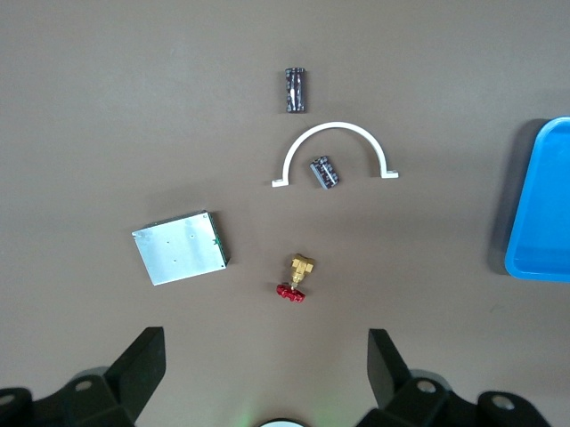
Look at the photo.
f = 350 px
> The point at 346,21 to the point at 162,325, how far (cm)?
About 60.0 cm, straight-line.
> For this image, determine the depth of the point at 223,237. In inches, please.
Roughly 23.4 in.
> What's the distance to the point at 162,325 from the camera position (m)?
Around 0.641 m.
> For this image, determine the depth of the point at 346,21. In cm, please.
It's 50.3 cm away.
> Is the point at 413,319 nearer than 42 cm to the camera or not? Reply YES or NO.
NO
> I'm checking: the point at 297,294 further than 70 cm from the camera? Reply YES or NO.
NO
